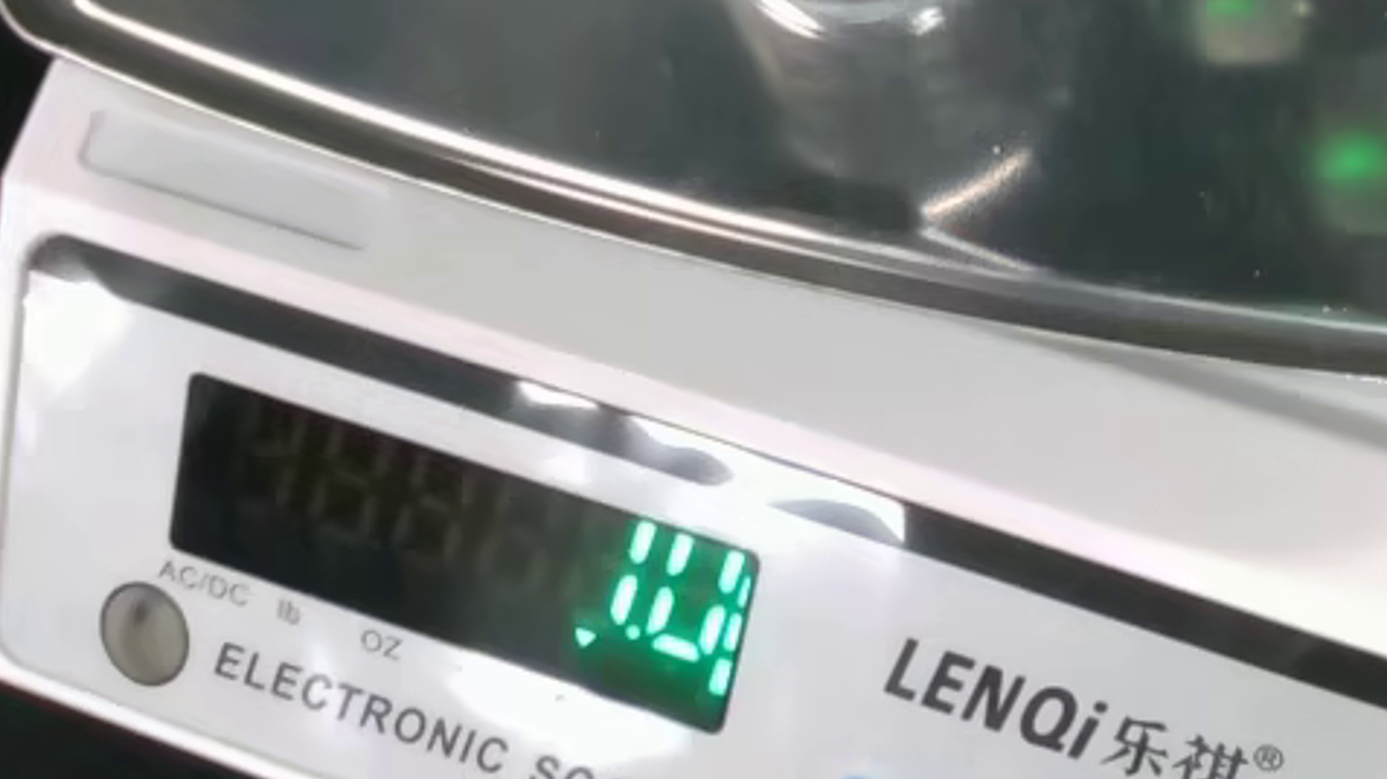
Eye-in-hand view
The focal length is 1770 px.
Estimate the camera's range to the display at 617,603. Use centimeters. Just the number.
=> 21.9
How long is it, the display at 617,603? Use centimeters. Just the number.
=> 7.7
